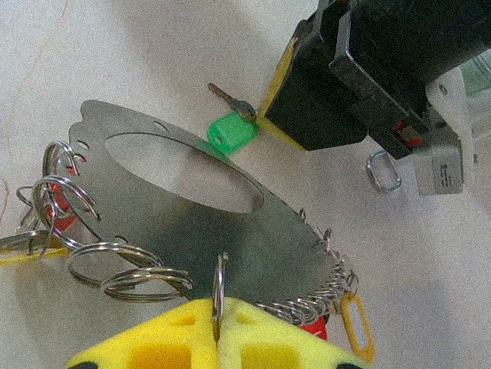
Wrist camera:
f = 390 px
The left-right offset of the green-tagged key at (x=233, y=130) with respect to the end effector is 11 millimetres to the right.
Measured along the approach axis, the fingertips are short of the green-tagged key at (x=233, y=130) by 165 millimetres.
